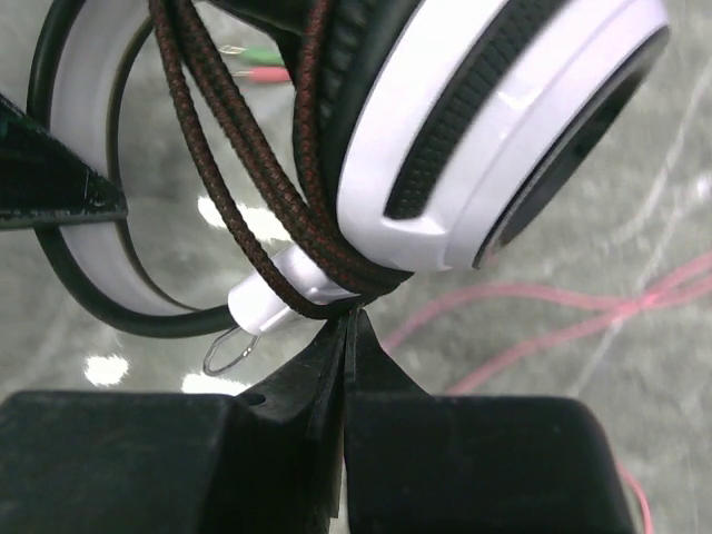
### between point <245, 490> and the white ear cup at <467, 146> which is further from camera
white ear cup at <467, 146>

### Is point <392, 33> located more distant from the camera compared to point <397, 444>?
Yes

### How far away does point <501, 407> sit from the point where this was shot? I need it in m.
0.034

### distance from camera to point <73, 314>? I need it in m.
0.256

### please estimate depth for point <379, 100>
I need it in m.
0.075

